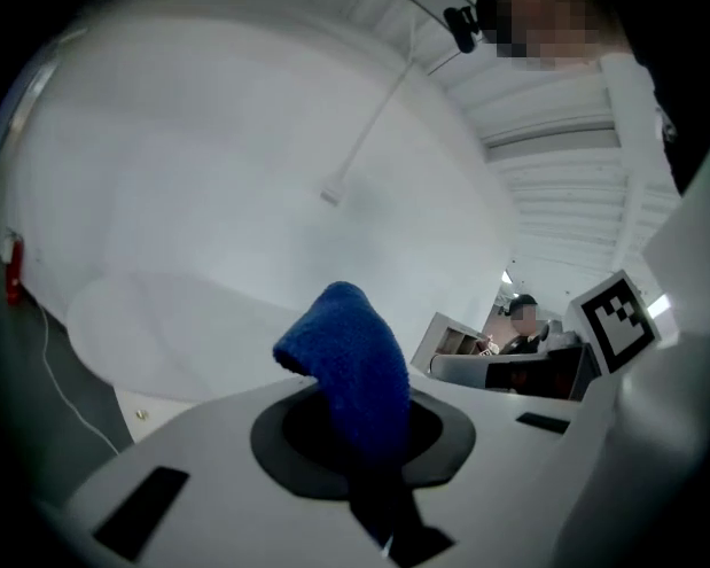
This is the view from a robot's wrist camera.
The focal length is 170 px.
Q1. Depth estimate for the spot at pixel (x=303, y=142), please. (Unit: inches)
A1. 25.3in.

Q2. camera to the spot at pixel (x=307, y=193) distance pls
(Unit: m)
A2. 0.709m.

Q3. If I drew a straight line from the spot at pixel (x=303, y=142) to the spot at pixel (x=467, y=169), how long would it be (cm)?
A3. 126.6cm.

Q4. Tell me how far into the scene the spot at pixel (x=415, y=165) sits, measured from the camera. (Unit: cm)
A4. 90.4cm.

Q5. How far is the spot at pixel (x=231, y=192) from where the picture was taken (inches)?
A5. 22.6in.

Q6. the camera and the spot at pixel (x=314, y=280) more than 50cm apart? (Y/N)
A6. Y.

